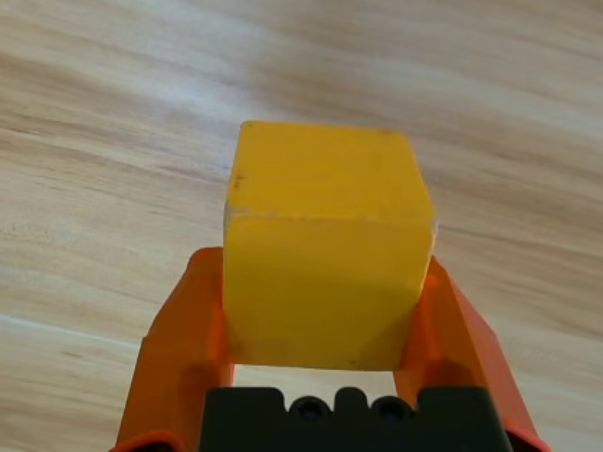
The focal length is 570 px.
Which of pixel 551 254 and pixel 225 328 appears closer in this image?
pixel 225 328

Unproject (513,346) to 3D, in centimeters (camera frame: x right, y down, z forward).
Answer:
(10.5, 6.0, 28.1)

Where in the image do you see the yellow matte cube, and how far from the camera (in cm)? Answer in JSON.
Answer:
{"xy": [325, 242], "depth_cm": 11.2}

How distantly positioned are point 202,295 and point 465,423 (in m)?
0.06

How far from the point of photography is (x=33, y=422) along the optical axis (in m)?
0.30

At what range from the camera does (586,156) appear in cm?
23.8

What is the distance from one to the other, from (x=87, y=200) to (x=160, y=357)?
0.516 feet

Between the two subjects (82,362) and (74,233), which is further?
(82,362)

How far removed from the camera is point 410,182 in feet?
0.40

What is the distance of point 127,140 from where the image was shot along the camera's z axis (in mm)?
230

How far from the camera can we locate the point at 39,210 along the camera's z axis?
0.798ft

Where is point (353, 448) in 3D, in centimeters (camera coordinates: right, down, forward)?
(0.7, 2.9, 7.4)

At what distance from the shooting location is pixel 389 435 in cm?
7.6

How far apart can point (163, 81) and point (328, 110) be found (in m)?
0.07

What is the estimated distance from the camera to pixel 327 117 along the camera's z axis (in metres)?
0.23

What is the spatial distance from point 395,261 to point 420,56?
0.13m

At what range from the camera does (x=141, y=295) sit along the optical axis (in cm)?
26.3

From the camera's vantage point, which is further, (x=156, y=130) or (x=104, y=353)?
(x=104, y=353)
